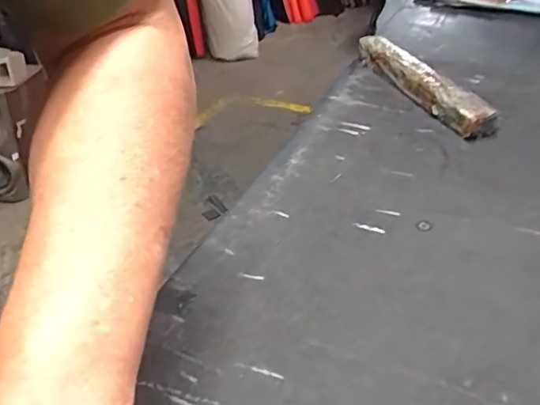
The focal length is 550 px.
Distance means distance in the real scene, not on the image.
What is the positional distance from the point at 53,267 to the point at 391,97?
23.22 inches

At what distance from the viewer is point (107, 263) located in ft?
0.726

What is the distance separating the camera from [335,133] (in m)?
0.624

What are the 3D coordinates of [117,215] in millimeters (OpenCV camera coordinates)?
(-64, 6, 234)

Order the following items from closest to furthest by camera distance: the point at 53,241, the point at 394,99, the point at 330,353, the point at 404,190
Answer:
the point at 53,241 → the point at 330,353 → the point at 404,190 → the point at 394,99

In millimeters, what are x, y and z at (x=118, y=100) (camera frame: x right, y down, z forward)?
(-72, -48, 262)

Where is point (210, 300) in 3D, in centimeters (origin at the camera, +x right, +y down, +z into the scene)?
(-4.2, 6.9, 39.3)

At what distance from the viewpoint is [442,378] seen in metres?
0.344

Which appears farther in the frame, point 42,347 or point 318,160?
point 318,160

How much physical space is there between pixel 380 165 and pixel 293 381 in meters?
0.298

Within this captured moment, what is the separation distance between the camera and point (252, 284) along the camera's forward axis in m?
0.407

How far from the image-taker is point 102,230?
229 mm

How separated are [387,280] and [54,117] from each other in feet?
0.880

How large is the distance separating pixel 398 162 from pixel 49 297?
0.436 metres

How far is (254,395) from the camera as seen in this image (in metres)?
0.325

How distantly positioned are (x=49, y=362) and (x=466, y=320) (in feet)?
0.954

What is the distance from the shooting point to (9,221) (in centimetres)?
200.5

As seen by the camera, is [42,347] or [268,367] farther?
[268,367]

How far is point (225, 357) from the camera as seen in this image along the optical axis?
0.347 m

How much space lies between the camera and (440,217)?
0.472 metres

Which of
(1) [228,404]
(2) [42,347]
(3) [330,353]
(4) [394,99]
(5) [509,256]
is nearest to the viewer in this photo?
(2) [42,347]

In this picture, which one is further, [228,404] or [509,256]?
[509,256]

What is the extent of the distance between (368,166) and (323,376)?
0.279 m
